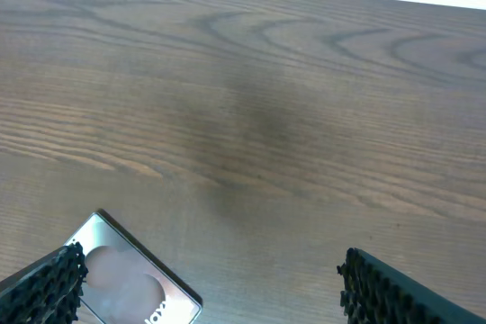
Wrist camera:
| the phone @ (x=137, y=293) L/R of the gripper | left |
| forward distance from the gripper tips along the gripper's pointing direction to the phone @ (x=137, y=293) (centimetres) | 14 |
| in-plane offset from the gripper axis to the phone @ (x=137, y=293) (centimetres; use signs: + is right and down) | -9, 19 |
